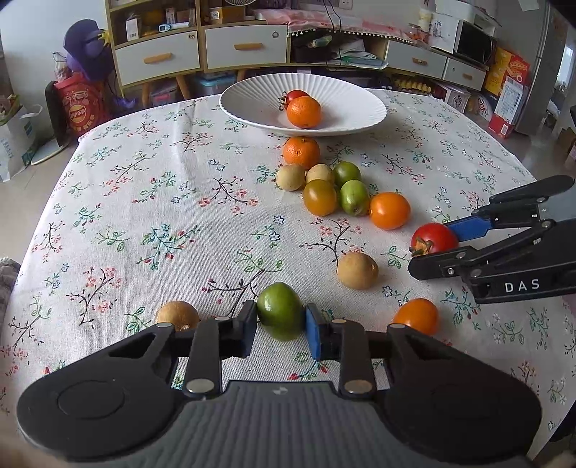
How far off is the green fruit located at x=281, y=310 from whoever took this picture? Answer in a sentence.

The z-distance from the camera to the green fruit located at x=281, y=310 is 14.0 cm.

For the spot at x=181, y=125 and the spot at x=262, y=207, which is farther from the camera? Answer in a sentence.

Of the spot at x=181, y=125 and the spot at x=262, y=207, the camera is farther from the spot at x=181, y=125.

how far away is the spot at x=379, y=180 from the camera in this shot
Answer in a sentence.

The z-distance from the camera to the spot at x=379, y=180 is 26.0 cm.

Depth-wise, which is further back, the spot at x=328, y=173 or the spot at x=212, y=289? Answer in a sentence.

As for the spot at x=328, y=173 and the spot at x=212, y=289, the farther away is the spot at x=328, y=173.

What distance is the spot at x=372, y=251 from the camera at? Answer in a sentence.

The range from the camera to the spot at x=372, y=251 is 20.6 cm.

Where along the depth axis is the spot at x=271, y=271, counting from the camera? Answer in a sentence.

The z-distance from the camera to the spot at x=271, y=271 is 19.2 cm.

